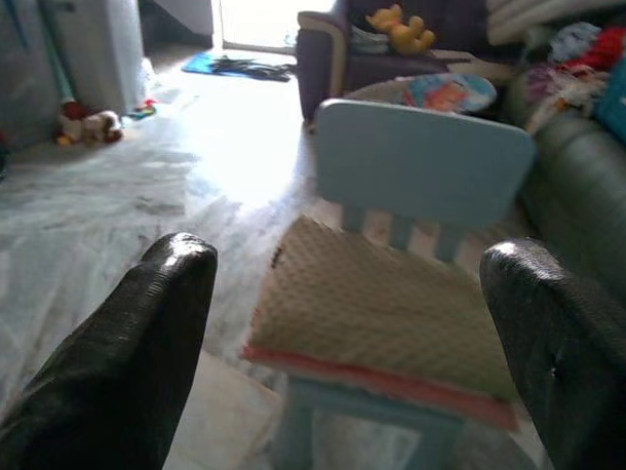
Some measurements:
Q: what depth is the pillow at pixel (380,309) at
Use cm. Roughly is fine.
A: Roughly 64 cm.
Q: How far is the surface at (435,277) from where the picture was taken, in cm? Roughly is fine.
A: 72 cm from the camera.
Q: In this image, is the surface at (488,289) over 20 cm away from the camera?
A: No.
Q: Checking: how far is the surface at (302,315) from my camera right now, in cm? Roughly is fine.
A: The depth is 62 cm.
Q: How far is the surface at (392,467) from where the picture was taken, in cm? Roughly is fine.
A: It's roughly 86 cm from the lens.
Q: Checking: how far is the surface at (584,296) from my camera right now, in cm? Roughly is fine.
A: 7 cm or so.
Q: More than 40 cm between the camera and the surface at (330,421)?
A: Yes.
